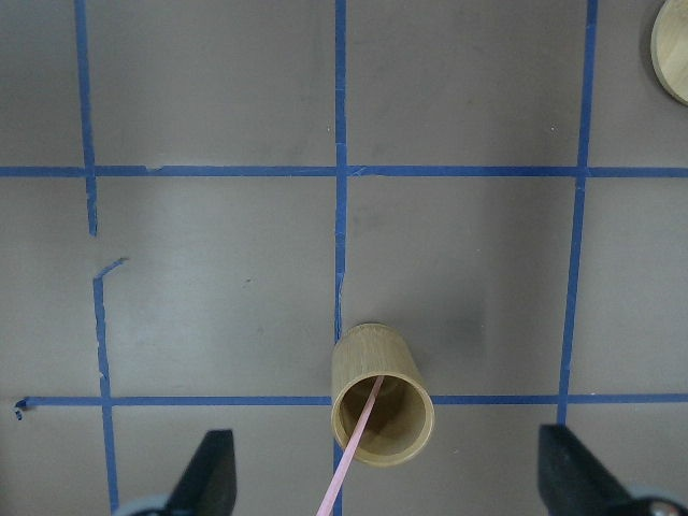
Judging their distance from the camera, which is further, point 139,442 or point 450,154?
point 139,442

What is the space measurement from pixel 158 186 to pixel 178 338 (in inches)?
6.11

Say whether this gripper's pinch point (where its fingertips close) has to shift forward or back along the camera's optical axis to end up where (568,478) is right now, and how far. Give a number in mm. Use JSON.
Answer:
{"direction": "back", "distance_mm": 34}

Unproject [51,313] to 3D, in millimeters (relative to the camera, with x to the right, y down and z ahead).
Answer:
(-301, 56, 509)

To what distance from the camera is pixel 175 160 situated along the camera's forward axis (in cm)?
48.6

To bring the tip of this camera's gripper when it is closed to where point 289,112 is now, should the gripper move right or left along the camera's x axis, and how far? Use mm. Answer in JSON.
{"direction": "left", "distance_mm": 66}

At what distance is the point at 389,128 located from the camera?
48.4 cm

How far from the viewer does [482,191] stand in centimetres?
49.5

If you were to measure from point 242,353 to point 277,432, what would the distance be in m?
0.095

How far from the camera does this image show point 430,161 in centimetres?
49.0

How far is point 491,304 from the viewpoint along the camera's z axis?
514 mm

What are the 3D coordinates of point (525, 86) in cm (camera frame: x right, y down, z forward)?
(17.2, -16.5, 48.0)

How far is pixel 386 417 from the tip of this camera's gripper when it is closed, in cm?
31.6

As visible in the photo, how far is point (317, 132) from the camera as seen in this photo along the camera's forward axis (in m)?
0.484

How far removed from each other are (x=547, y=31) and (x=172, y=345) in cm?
48.1

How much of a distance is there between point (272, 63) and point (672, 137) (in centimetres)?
39.6

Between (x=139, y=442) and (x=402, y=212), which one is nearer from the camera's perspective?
(x=402, y=212)

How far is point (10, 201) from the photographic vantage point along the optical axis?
490 millimetres

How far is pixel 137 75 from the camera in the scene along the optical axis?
47.3 cm

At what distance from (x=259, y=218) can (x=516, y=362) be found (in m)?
0.305

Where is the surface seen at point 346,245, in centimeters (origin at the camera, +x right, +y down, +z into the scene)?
(0.0, -1.3, 50.2)

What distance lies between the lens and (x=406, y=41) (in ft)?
1.546

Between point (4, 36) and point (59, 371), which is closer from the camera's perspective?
point (4, 36)

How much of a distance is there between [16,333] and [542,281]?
54.2 centimetres

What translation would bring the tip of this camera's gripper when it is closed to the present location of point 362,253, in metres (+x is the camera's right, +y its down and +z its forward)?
(0.005, -0.063, 0.343)
